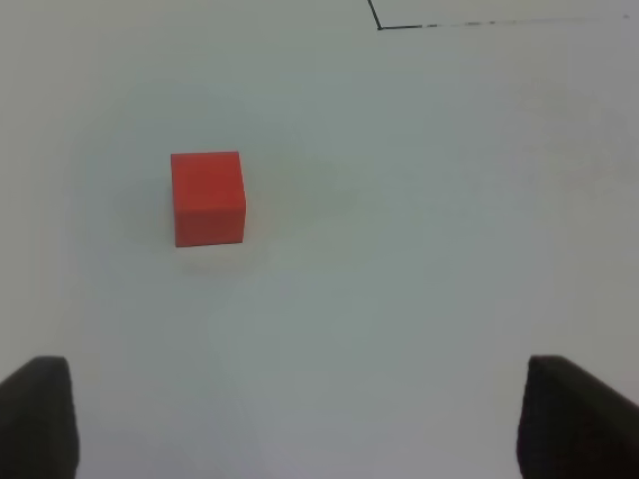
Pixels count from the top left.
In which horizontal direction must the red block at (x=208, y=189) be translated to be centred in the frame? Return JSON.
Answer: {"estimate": "right"}
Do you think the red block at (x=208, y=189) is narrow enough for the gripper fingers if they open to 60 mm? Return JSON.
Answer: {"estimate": true}
